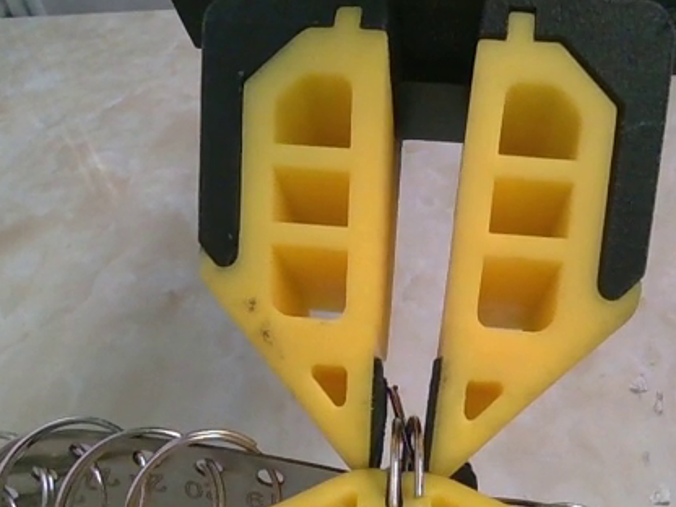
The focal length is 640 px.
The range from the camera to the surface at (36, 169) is 0.44 m.
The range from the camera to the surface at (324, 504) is 0.08 m.
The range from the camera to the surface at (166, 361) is 0.29 m.
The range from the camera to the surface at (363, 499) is 0.08 m.
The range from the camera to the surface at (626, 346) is 0.26 m.
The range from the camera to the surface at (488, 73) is 0.09 m.
